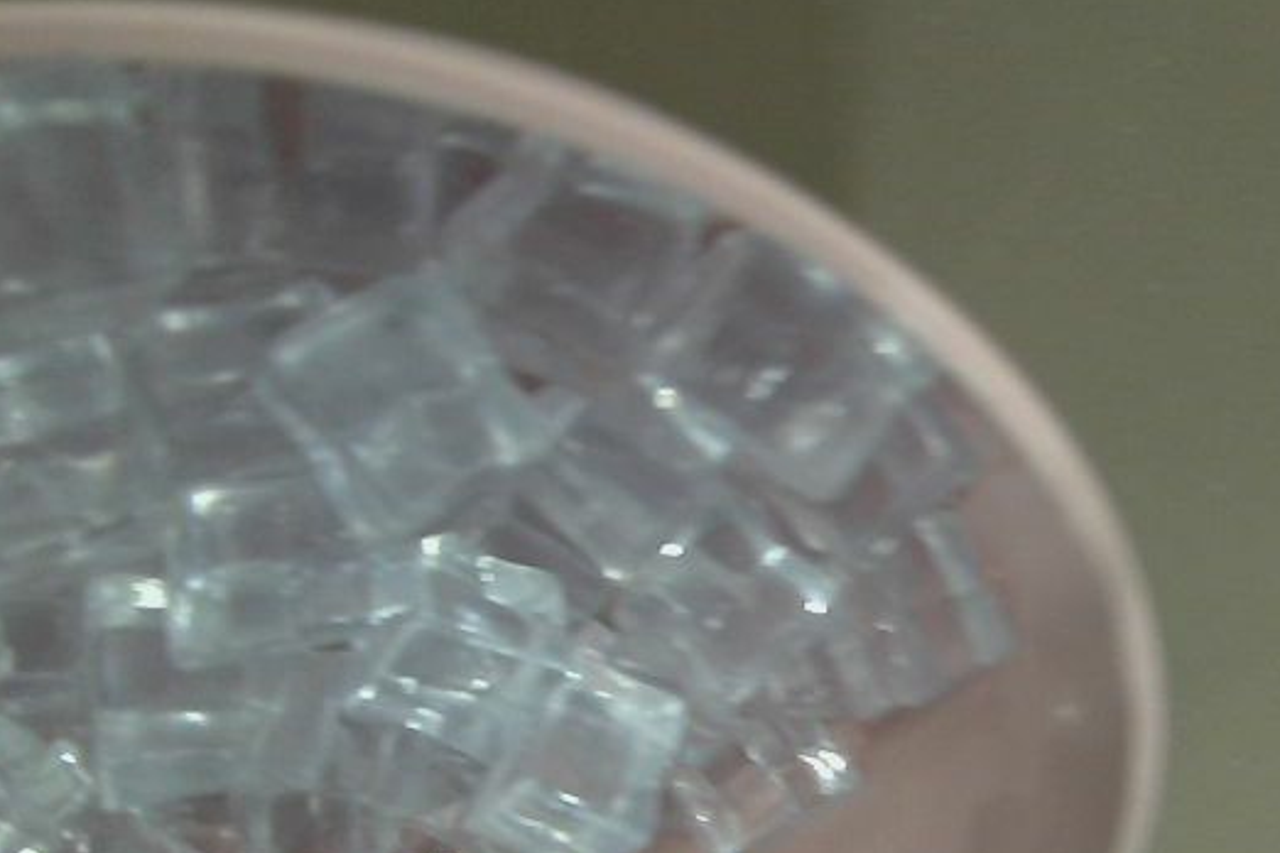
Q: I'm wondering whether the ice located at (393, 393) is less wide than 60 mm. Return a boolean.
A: True
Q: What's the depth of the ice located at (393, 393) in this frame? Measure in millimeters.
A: 137 mm.
